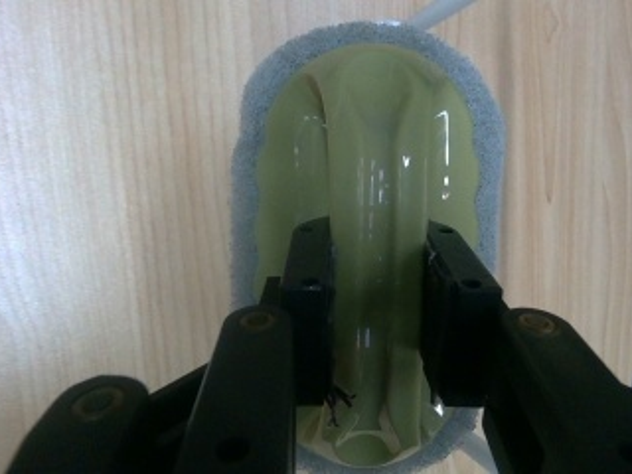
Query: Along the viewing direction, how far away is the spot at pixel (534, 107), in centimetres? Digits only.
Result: 23.8
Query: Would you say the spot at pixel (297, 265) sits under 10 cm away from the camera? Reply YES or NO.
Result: YES.
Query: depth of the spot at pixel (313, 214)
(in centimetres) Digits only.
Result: 9.7
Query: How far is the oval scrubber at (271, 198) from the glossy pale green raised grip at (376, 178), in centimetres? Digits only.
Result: 2.7
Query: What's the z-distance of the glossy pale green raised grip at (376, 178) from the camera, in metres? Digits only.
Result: 0.087
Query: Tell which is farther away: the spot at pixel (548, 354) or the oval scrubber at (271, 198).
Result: oval scrubber at (271, 198)
